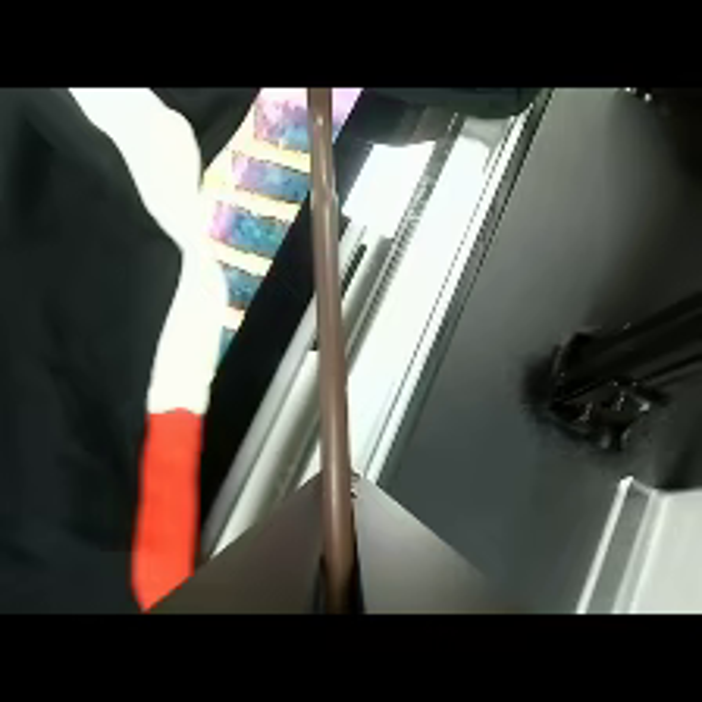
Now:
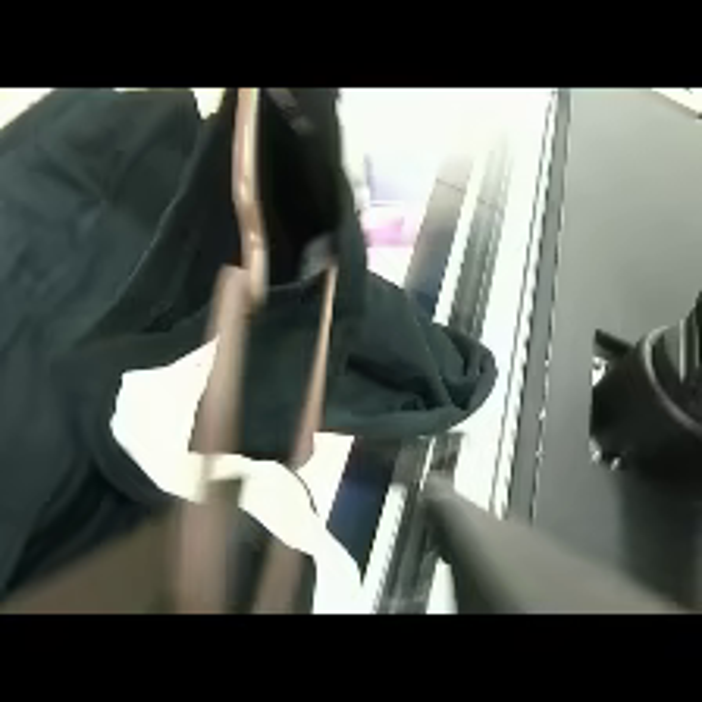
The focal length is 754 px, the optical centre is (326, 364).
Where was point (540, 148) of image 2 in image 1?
out of view
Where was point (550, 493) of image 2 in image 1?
[560, 117]
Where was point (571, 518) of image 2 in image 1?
[577, 143]
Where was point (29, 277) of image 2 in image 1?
out of view
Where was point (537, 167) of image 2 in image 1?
out of view
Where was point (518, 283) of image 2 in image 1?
out of view
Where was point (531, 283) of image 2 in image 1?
out of view
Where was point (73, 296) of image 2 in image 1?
out of view
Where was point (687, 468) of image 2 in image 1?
out of view
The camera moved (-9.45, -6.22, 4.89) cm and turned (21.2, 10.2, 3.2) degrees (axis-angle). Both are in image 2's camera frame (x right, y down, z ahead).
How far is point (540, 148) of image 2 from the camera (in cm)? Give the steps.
Same point in image 1: out of view, so can't triangulate
Estimated depth: about 88.0 cm
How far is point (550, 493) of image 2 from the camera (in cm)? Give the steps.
Same point in image 1: (560, 117)
Lens distortion: small
Corrected for the turn = (560, 117) rotated by (-21.2, -10.2, -3.2) degrees = (405, 400)
Parallax in x = 405 - 550 = -145 px
Pixels from centre = 405 - 326 = 79 px
Depth = (focal length * move right - pixels from centre * move ahead) / parallax = (754 * (-9.45) - 79 * 4.89) / (-145) = (-7125.3 - 386.31) / (-145) = -7511.61 / (-145) = 51.8 cm
